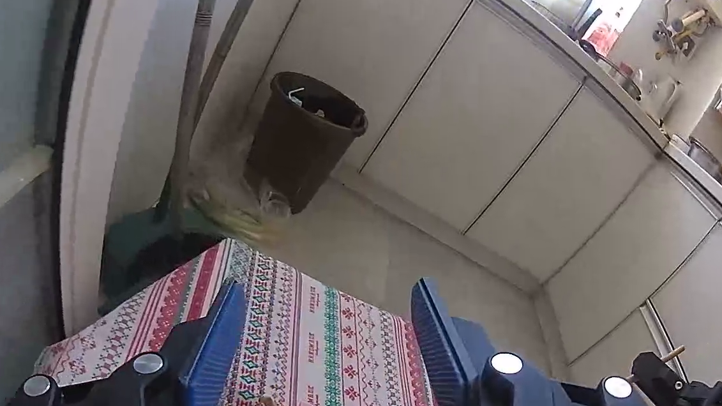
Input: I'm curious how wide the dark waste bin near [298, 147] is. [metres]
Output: 0.21 m
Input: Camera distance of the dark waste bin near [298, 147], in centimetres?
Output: 90 cm
